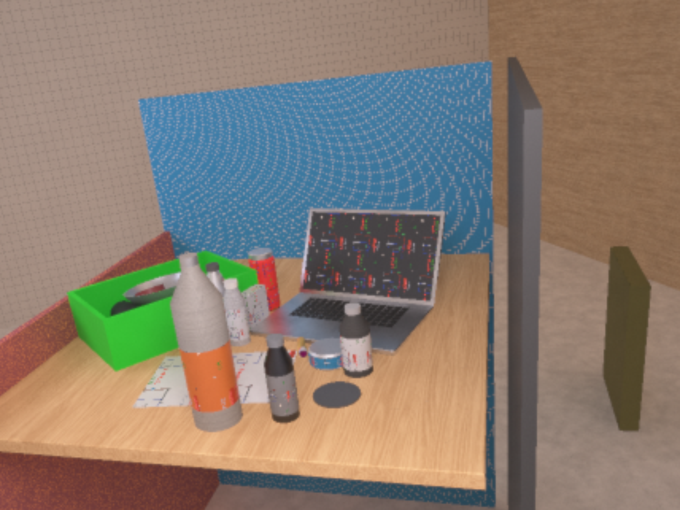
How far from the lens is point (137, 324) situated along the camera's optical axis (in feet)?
4.493

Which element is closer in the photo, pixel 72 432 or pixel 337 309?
pixel 72 432

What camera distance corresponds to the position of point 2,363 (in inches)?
51.40

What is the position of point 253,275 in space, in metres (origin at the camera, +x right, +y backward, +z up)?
(-0.207, -1.534, -0.049)

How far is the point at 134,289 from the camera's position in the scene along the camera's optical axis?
155.9 centimetres

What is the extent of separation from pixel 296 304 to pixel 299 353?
27.1cm

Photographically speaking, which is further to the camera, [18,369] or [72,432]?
[18,369]

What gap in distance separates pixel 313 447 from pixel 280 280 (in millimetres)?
813

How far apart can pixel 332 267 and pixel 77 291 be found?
62.8 cm

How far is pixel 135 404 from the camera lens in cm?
121.6

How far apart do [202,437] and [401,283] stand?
647mm

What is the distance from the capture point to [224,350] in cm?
107.8

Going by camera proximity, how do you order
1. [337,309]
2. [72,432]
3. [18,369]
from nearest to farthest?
1. [72,432]
2. [18,369]
3. [337,309]

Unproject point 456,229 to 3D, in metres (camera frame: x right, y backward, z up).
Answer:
(0.325, -1.848, 0.070)

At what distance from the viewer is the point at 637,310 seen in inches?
90.93

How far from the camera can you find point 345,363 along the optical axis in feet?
4.079

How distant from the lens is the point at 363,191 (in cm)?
186.8
